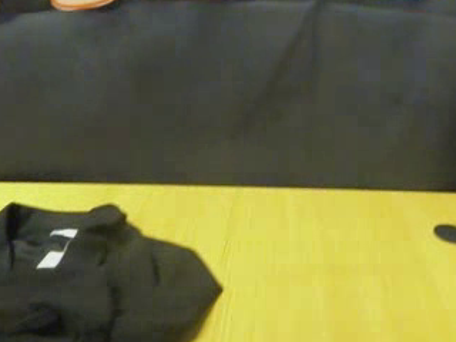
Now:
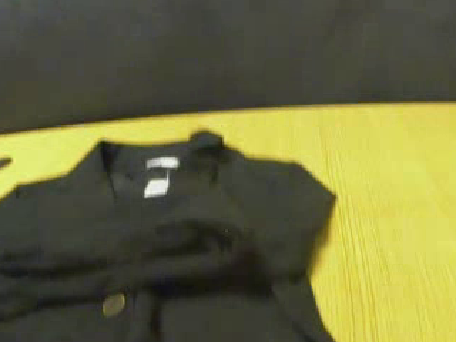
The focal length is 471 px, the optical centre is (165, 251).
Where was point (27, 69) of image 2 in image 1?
out of view
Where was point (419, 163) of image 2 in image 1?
[321, 254]
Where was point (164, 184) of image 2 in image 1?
[58, 257]
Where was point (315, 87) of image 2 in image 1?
[236, 163]
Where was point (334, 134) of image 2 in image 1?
[242, 220]
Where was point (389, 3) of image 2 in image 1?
[324, 79]
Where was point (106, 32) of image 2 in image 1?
[36, 89]
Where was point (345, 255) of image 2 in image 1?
out of view
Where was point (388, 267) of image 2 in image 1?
out of view
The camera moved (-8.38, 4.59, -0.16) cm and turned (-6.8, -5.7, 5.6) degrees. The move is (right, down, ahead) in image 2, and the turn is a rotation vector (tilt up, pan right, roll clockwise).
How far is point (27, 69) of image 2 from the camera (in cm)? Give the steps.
Match in image 1: out of view, so can't triangulate
Depth ≈ 82.9 cm
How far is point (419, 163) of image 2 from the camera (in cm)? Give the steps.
Match in image 1: (321, 254)
Lens distortion: too large to triangulate
Depth ≈ 53.4 cm
